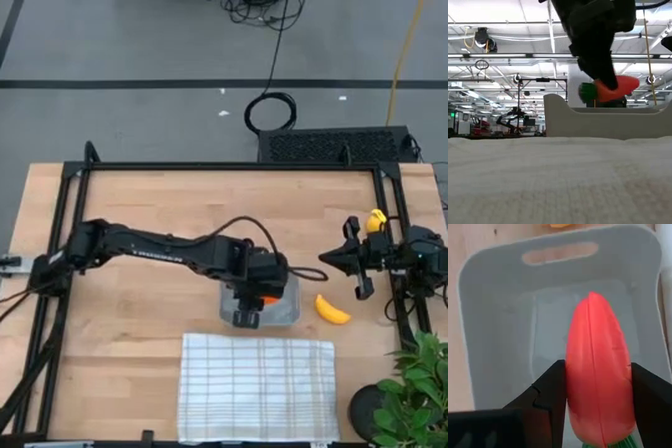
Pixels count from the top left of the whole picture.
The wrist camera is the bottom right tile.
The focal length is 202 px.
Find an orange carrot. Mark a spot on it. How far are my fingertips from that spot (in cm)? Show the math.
Where the fingertips would meet: at (602, 373), depth ~ 11.0 cm
Orange carrot: at (596, 358), depth ~ 8.7 cm
Forward = object depth - fingertip depth = 8.7 - 11.0 = -2.3 cm
Right of the fingertips ~ -0.4 cm
Down from the fingertips ~ -1.0 cm
Distance = sqrt(forward**2 + right**2 + down**2) = sqrt((-2.3)**2 + (-0.4)**2 + (-1.0)**2) = 2.5 cm
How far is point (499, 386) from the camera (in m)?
0.201
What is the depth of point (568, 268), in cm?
17.7
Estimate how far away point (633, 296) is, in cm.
20.5
